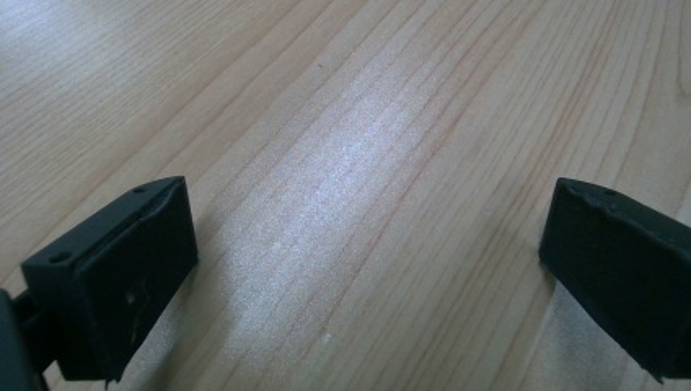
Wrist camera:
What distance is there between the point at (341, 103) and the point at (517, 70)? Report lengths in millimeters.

approx 63 millimeters

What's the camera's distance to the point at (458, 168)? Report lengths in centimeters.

10.8 centimeters from the camera.

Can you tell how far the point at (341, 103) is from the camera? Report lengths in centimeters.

I'd estimate 11.6 centimeters.

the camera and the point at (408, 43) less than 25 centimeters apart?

Yep

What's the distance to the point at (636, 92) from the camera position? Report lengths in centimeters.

That's 11.9 centimeters.

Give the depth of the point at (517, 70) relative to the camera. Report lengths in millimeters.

Looks like 122 millimeters.

